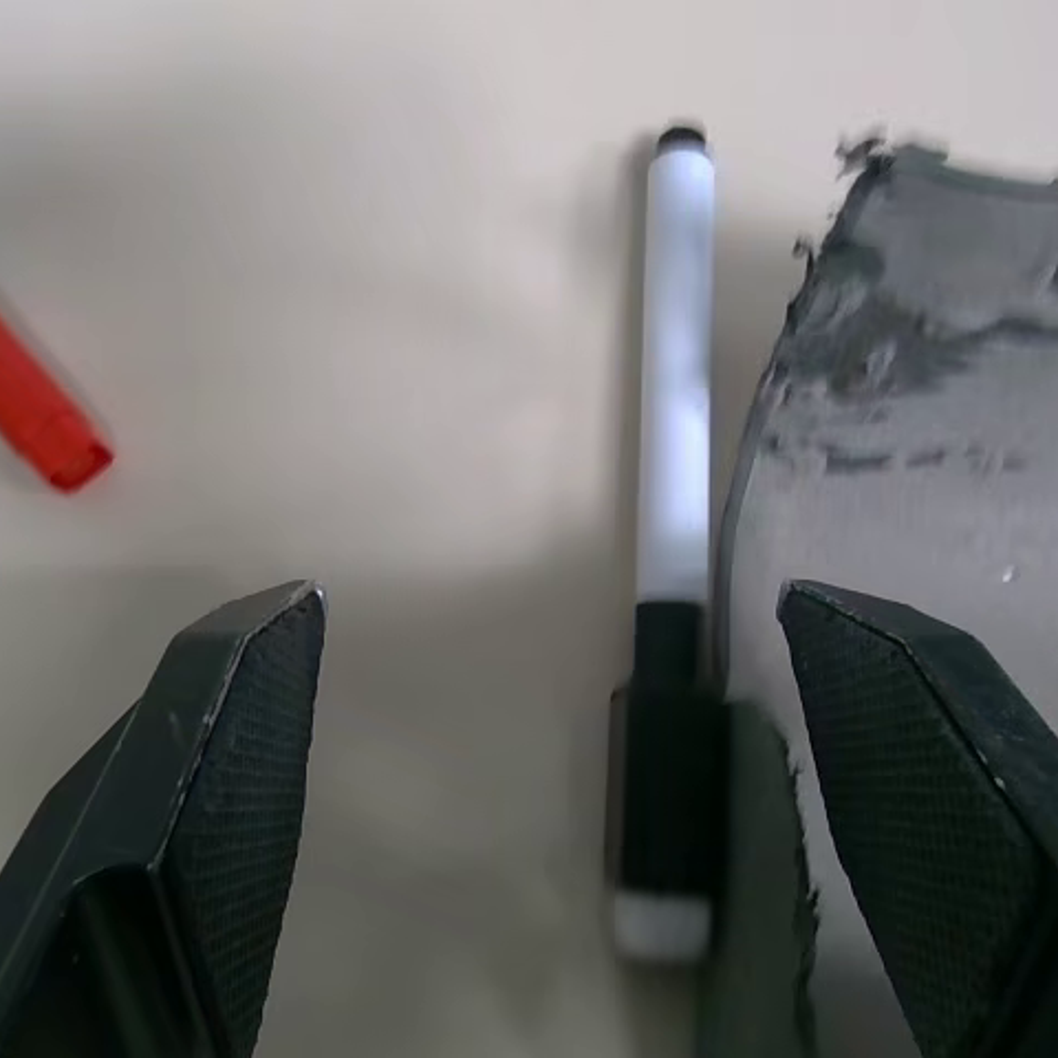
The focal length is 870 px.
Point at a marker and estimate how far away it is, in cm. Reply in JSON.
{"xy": [666, 717], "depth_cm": 11.2}
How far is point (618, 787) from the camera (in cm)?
11.2
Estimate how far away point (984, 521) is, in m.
0.120
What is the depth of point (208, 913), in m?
0.065
